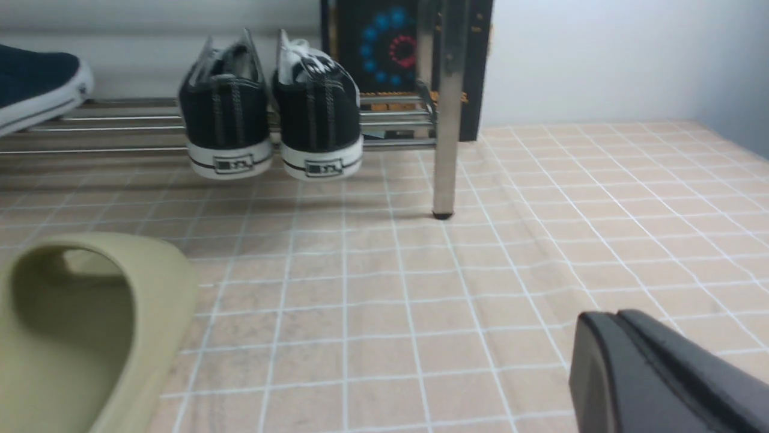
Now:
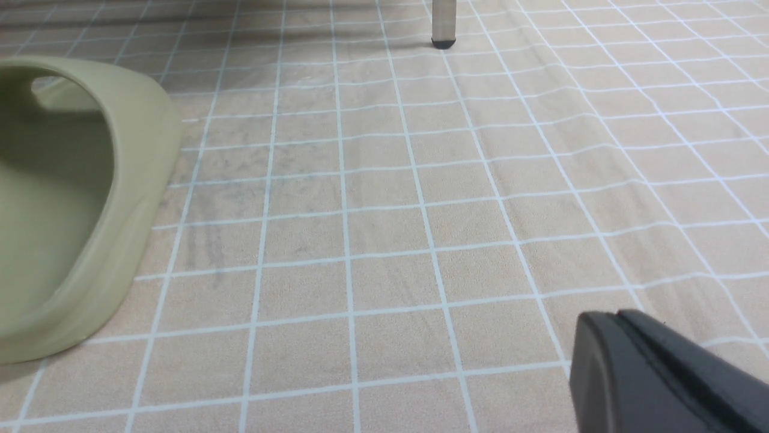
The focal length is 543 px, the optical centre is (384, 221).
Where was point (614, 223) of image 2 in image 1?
hidden
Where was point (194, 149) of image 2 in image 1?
[207, 314]
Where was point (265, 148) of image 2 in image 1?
[274, 314]
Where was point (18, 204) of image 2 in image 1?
[39, 369]
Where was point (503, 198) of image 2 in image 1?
[498, 370]
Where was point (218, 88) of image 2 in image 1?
[236, 253]
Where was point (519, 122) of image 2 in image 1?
[512, 293]
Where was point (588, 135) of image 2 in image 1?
[577, 308]
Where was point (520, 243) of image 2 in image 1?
[514, 418]
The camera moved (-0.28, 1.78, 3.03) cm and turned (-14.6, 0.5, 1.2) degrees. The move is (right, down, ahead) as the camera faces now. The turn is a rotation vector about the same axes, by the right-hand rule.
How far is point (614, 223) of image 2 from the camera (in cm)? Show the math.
Same point in image 1: hidden, so can't triangulate
Depth: about 32.7 cm
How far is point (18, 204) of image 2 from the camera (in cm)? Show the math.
Same point in image 1: (39, 369)
Lens distortion: small
Corrected for the turn = (39, 369) rotated by (14.6, -0.5, -1.2) degrees = (47, 234)
Parallax in y = 234 - 204 = 30 px
Pixels from centre = 234 - 221 = 13 px
Depth = (focal length * move down - pixels from centre * move ahead) / parallax = (543 * 1.78 - 13 * 3.03) / 30 = (966.54 - 39.39) / 30 = 927.15 / 30 = 30.9 cm
